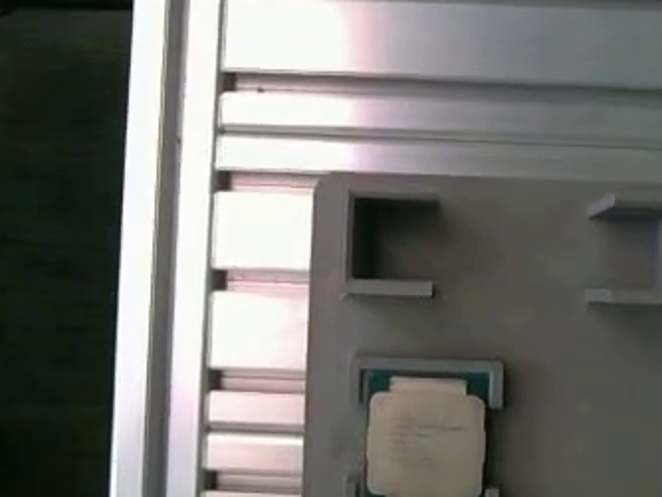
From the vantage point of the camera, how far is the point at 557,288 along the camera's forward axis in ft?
0.986

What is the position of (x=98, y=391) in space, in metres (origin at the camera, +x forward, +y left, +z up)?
(1.183, 0.337, -0.209)

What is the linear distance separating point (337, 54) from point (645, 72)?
0.124m

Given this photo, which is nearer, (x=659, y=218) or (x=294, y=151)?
(x=659, y=218)

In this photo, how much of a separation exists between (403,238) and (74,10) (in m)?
1.061

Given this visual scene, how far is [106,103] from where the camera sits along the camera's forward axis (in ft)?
3.976

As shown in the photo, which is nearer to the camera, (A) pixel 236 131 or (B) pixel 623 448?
(B) pixel 623 448

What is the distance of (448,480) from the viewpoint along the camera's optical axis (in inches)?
11.32

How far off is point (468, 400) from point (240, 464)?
0.317ft

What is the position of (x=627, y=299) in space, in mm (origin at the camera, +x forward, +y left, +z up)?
(260, -101, -18)

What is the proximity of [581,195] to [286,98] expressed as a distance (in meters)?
0.125

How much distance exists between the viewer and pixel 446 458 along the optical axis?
0.942 feet

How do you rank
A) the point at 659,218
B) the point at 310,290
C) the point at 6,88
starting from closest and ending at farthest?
the point at 659,218 < the point at 310,290 < the point at 6,88

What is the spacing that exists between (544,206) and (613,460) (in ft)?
0.337

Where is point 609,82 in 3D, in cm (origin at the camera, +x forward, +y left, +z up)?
(30.9, -11.2, 6.7)

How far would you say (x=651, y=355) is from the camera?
0.295 m

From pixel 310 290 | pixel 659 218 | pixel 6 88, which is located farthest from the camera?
pixel 6 88

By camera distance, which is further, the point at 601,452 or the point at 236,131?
the point at 236,131

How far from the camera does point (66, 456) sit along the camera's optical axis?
118.2 centimetres

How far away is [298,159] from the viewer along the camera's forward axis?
0.322 metres

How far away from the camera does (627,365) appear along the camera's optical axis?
0.296 metres

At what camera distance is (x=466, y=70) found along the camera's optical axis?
12.41 inches

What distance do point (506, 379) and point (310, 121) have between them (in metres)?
0.129
